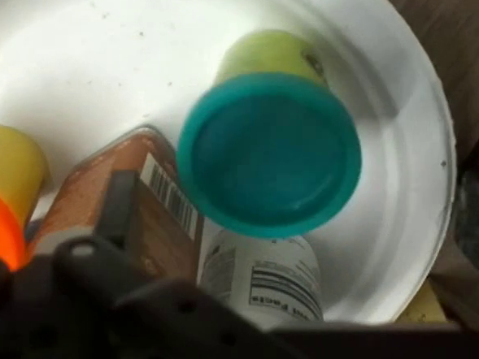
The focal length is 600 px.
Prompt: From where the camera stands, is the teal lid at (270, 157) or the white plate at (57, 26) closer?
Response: The teal lid

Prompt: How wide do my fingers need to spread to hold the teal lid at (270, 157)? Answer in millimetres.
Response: 49 mm

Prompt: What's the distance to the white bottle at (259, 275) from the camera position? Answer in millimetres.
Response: 206 mm

